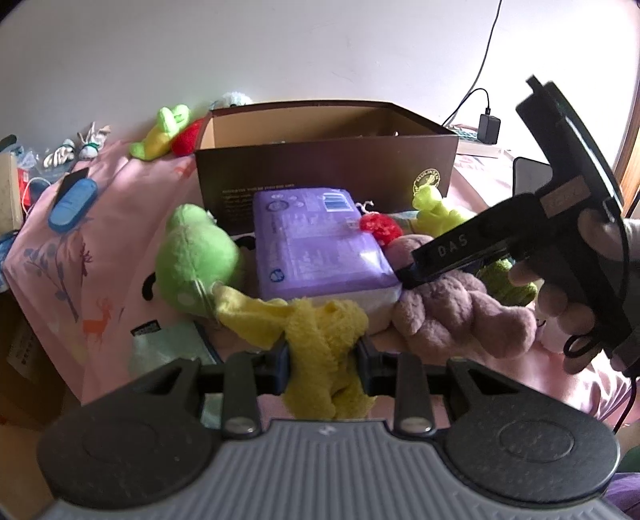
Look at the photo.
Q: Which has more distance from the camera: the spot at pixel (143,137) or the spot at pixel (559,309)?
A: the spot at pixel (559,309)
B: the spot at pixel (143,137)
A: B: the spot at pixel (143,137)
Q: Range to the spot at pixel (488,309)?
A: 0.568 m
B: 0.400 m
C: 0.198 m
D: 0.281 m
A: C: 0.198 m
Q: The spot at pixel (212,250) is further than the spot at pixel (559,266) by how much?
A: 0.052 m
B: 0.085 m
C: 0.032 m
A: B: 0.085 m
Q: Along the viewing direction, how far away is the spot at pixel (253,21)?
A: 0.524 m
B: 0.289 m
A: A: 0.524 m
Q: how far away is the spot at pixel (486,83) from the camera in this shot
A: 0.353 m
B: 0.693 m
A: B: 0.693 m
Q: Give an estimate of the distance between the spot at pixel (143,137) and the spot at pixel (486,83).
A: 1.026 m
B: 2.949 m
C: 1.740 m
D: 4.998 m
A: A: 1.026 m
